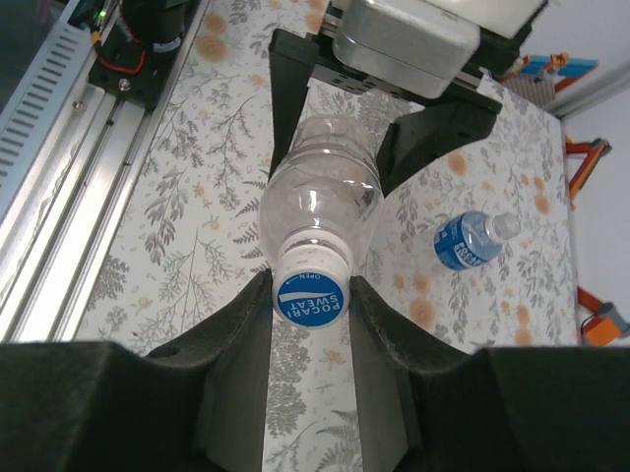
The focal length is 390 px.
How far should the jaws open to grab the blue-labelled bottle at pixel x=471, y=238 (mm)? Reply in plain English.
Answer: The span of the blue-labelled bottle at pixel x=471, y=238 from edge to edge is 58 mm.
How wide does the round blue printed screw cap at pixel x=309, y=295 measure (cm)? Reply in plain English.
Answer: Side to side, the width of the round blue printed screw cap at pixel x=309, y=295 is about 2.4 cm.
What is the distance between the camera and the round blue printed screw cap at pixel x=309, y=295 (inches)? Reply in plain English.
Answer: The z-distance from the camera to the round blue printed screw cap at pixel x=309, y=295 is 5.5 in.
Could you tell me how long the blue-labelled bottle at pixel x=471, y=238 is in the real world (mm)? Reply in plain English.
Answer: The object referred to as the blue-labelled bottle at pixel x=471, y=238 is roughly 93 mm long.
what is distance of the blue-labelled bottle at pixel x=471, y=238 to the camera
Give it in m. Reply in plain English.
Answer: The camera is separated from the blue-labelled bottle at pixel x=471, y=238 by 0.419 m.
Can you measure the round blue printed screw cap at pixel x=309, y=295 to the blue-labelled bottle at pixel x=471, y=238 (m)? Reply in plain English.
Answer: In the real scene, the round blue printed screw cap at pixel x=309, y=295 and the blue-labelled bottle at pixel x=471, y=238 are separated by 0.328 m, point to point.
